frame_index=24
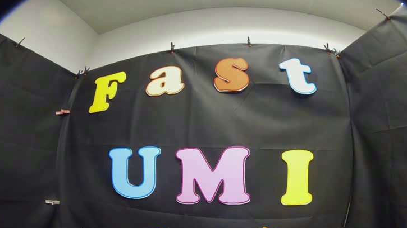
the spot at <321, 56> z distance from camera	40 inches
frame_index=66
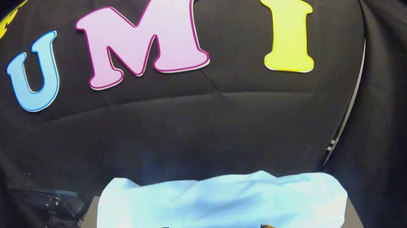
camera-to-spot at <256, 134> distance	24 inches
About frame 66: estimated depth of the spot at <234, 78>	20 inches
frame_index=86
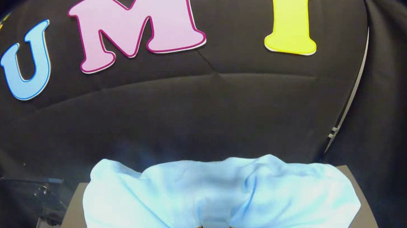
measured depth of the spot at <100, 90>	20 inches
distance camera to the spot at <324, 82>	20 inches
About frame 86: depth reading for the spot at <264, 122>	23 inches
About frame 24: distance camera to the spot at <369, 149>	25 inches
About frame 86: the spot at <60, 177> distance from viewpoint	27 inches
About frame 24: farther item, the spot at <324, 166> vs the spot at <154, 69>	the spot at <154, 69>
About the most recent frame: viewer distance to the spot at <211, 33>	17 inches
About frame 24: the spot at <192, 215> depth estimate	30 inches
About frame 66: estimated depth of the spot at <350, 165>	22 inches
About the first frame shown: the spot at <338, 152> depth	30 inches
